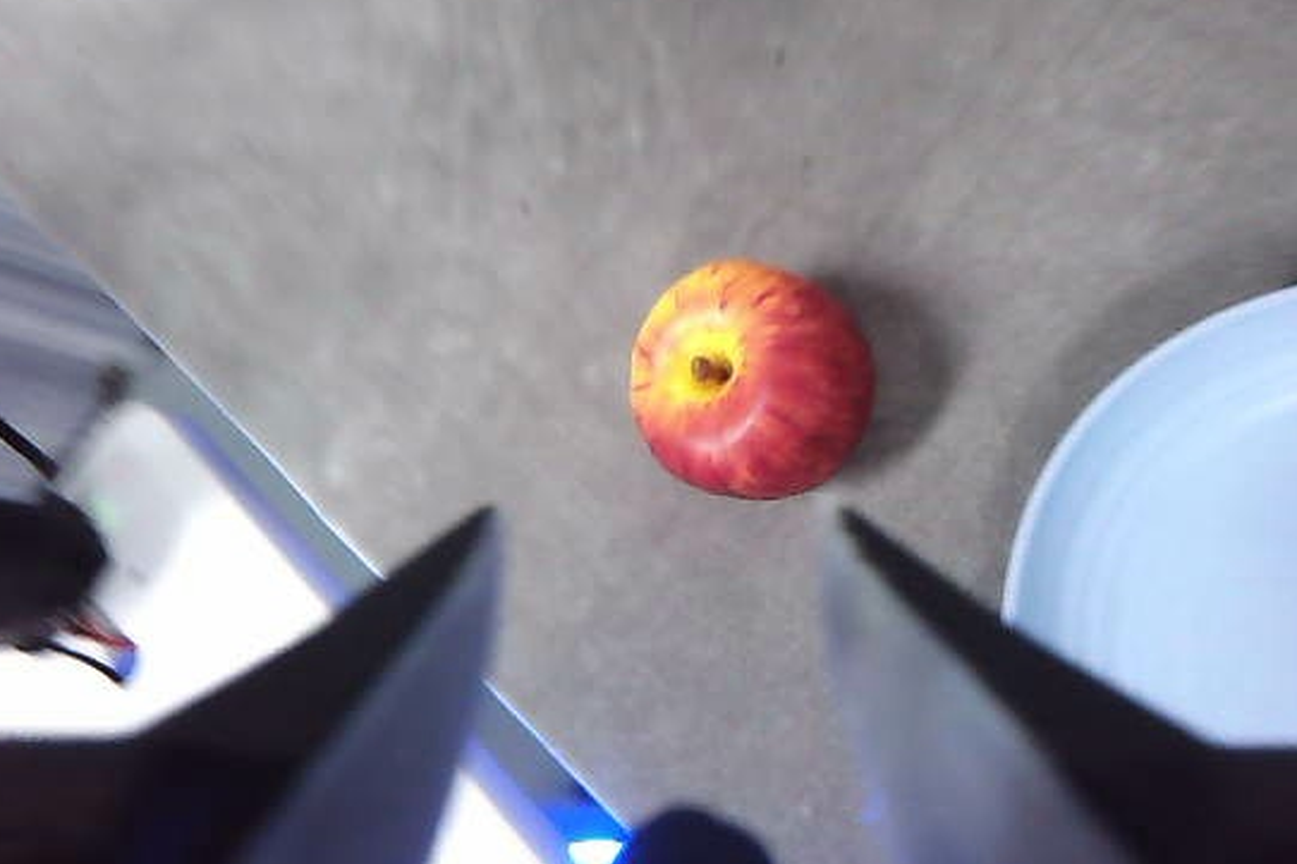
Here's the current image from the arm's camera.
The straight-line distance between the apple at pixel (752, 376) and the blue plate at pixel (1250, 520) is 14.2 cm.
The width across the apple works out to 7.6 cm.
